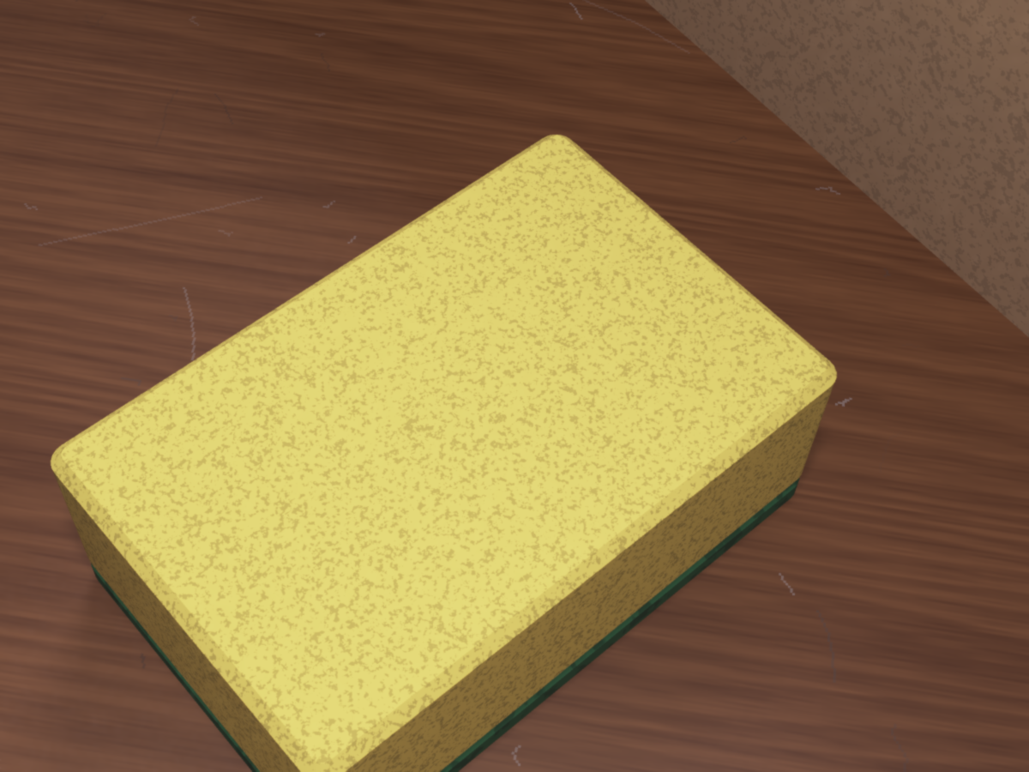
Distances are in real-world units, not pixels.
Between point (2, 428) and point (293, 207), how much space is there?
0.074 meters

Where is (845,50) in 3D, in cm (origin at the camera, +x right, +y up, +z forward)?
(6.6, 6.7, 31.7)

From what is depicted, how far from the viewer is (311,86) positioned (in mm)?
347

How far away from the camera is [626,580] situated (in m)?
0.255

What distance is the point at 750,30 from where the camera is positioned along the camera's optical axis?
0.339 metres

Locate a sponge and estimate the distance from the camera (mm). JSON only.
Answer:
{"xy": [446, 472], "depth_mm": 247}

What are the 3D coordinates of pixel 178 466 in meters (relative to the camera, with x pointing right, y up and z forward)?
(-0.052, -0.012, 0.246)

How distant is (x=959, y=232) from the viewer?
0.317 meters

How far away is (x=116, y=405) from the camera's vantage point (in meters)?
0.300

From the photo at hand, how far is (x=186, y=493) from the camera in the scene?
244 mm

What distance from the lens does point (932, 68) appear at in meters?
0.299

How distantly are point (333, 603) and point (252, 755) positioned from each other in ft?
0.109

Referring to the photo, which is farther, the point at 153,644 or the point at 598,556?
the point at 153,644

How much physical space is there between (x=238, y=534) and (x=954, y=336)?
6.00 inches

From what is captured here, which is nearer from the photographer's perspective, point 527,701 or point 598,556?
point 598,556

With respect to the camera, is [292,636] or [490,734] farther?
[490,734]

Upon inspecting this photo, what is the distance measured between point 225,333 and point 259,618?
0.091 meters

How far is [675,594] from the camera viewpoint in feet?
0.924
